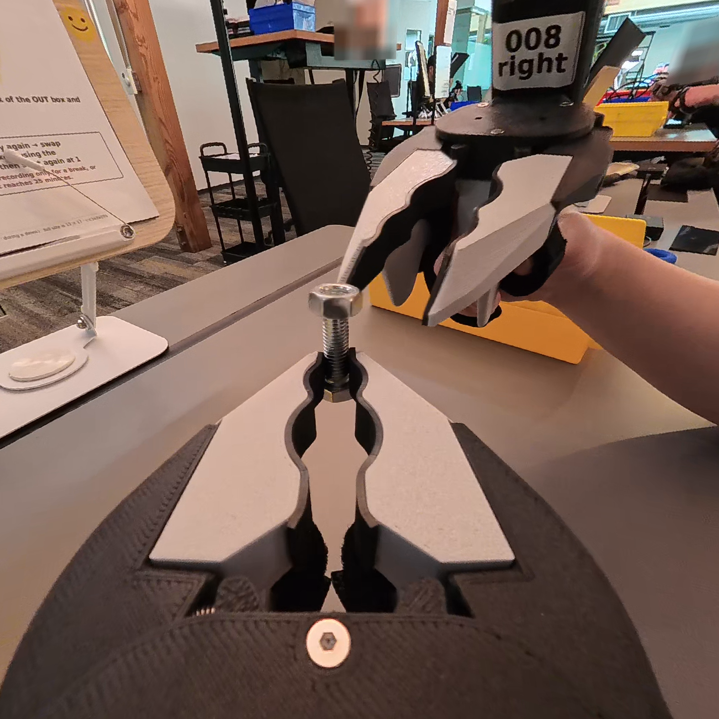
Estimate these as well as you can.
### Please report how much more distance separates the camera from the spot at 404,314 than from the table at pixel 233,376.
113 mm

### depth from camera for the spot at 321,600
203 mm

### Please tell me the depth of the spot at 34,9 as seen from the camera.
313 mm

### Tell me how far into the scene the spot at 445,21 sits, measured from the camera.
5402 mm

